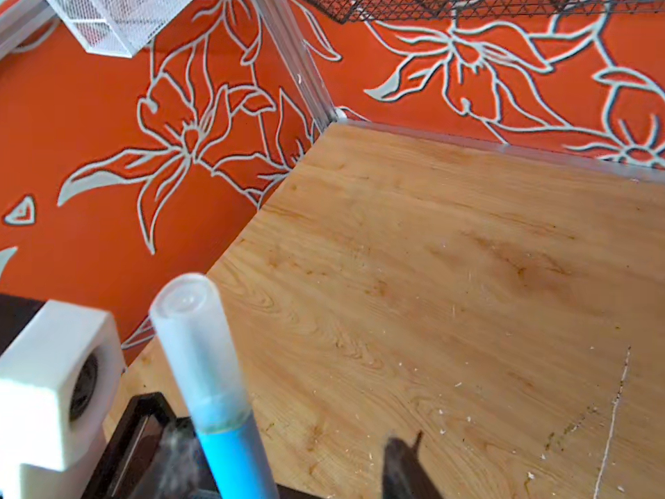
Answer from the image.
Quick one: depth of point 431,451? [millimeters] About 481 mm.
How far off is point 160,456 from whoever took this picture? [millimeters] About 88 mm.
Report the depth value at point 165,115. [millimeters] About 678 mm.
